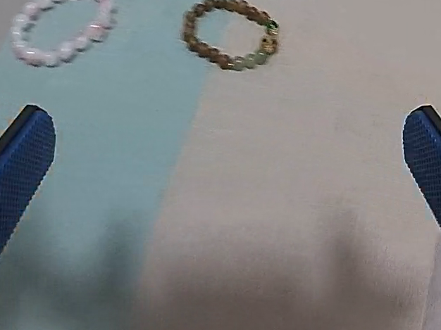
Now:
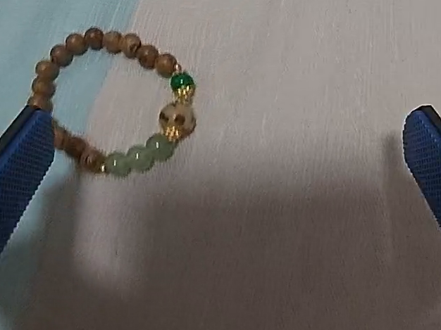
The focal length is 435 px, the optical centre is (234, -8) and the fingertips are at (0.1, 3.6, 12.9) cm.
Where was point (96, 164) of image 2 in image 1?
[225, 63]
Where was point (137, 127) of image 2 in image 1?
[247, 46]
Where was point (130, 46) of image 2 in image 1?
[242, 7]
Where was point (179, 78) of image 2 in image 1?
[270, 24]
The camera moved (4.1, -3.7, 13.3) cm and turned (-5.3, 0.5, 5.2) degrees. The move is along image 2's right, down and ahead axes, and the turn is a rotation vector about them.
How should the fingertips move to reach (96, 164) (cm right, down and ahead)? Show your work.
Match in image 1: (225, 63)
Lens distortion: too large to triangulate
Estimated depth: about 13.0 cm
Right of the camera: about -4.5 cm
Down from the camera: about 5.7 cm
From the fingertips = (right, down, depth) - fingertips = (-4.5, 5.7, 13.0) - (0.1, 3.6, 12.9) = (-4.6, 2.1, 0.1) cm
Between the fingers? no
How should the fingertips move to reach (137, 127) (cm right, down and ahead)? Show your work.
Match in image 1: (247, 46)
Lens distortion: small
Without the rotation = (247, 46) rotated by (5.3, -0.5, -5.2) degrees = (246, 4)
Parallax in y = 4 - 127 = -123 px
Pixels from centre = 4 - (-8) = 12 px
Depth = (focal length * move down - pixels from centre * move ahead) / parallax = (435 * (-3.7) - 12 * 13.3) / (-123) = (-1609.5 - 159.6) / (-123) = -1769.1 / (-123) = 14.4 cm
Right of the camera: about -3.4 cm
Down from the camera: about 4.7 cm
From the fingertips = (right, down, depth) - fingertips = (-3.4, 4.7, 14.4) - (0.1, 3.6, 12.9) = (-3.5, 1.1, 1.5) cm
Between the fingers? maybe
